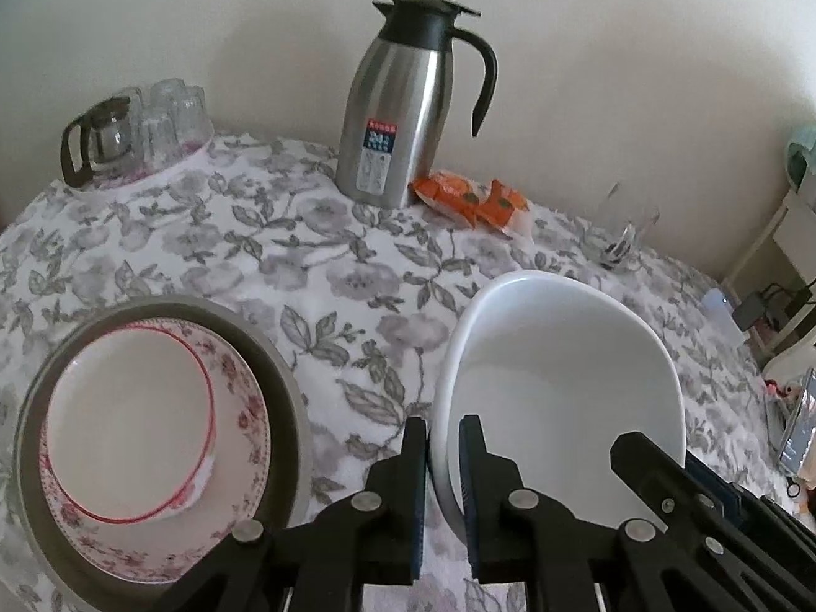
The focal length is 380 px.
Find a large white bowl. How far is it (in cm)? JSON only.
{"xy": [557, 369], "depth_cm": 17.2}
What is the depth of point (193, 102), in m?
0.41
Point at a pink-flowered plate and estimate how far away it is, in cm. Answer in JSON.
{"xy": [158, 550], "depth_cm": 15.4}
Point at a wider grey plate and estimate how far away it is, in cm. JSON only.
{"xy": [278, 383], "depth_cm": 22.3}
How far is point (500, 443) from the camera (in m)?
0.16
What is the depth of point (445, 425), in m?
0.10
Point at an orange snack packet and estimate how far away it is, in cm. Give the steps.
Position in the image: (447, 193)
Edge pixels: (425, 177), (477, 211)
Apparent span = √((477 - 425)² + (211 - 177)²) = 62 px
Real span ≈ 8.0 cm
Distance from the camera = focal length × real span / apparent span = 380 × 8.0 / 62 = 49.0 cm
